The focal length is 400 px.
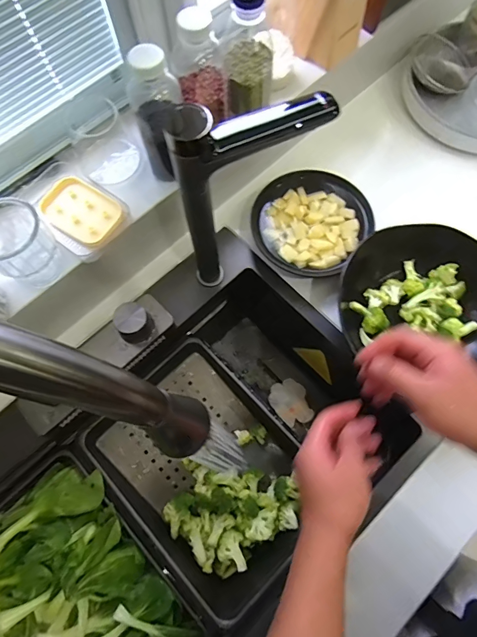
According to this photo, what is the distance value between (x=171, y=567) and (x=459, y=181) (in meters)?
0.805

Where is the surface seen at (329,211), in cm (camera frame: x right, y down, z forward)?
(14.7, -17.3, 65.0)

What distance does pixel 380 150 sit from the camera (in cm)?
80.5

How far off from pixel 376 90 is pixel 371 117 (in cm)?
4.7

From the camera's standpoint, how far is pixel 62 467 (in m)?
0.611

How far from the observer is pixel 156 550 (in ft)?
1.865

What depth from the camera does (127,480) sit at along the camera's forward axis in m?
0.636

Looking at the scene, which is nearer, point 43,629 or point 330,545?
point 330,545

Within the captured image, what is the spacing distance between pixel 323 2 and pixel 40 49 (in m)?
0.383

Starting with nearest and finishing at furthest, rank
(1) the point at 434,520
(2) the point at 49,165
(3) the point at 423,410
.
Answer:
(3) the point at 423,410 < (1) the point at 434,520 < (2) the point at 49,165

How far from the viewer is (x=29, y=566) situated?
0.547m

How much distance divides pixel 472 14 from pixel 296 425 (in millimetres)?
812

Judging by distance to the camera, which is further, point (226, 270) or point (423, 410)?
point (226, 270)

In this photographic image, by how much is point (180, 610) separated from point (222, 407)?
0.285m

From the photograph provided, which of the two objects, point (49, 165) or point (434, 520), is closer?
point (434, 520)

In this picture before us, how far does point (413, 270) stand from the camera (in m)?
0.615

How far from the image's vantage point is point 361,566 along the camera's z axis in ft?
1.718

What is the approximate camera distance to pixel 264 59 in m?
0.539

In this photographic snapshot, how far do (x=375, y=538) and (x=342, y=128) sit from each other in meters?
0.740

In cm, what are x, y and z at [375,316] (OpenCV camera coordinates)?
(19.6, -0.3, 57.5)

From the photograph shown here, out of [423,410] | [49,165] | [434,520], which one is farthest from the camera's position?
[49,165]

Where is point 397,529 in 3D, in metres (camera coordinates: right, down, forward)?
(0.210, 0.278, 0.528)

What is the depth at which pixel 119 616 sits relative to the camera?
0.541 m
